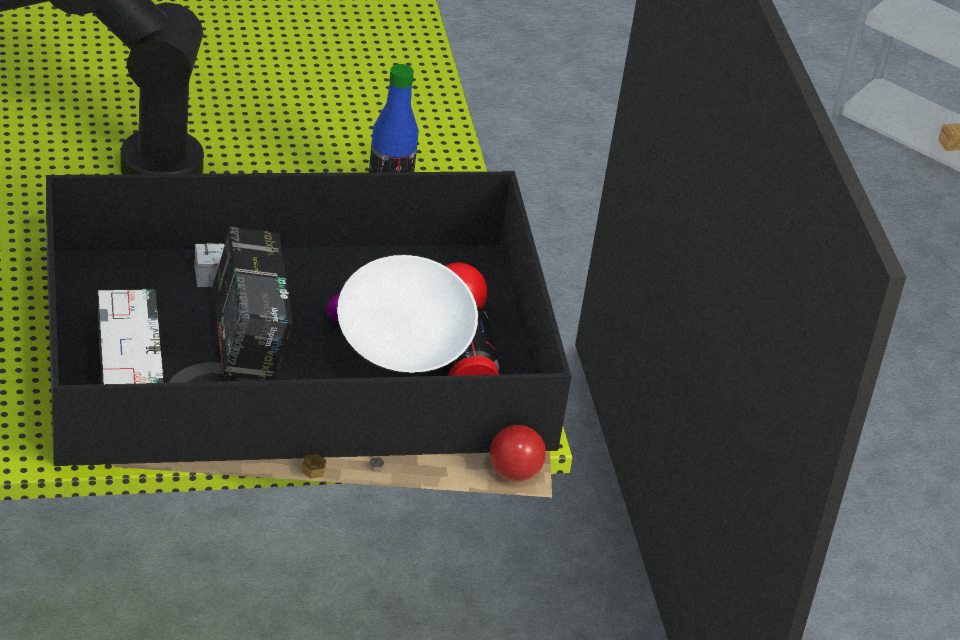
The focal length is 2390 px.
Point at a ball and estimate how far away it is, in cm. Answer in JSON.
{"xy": [517, 453], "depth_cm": 278.6}
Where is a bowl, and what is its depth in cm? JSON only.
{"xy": [407, 314], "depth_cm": 293.9}
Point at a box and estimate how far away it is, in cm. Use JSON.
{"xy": [252, 304], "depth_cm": 283.1}
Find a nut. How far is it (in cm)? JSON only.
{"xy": [314, 462], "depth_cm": 281.0}
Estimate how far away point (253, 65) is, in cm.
342.9
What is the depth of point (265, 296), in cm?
285.0
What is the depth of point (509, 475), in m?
2.80
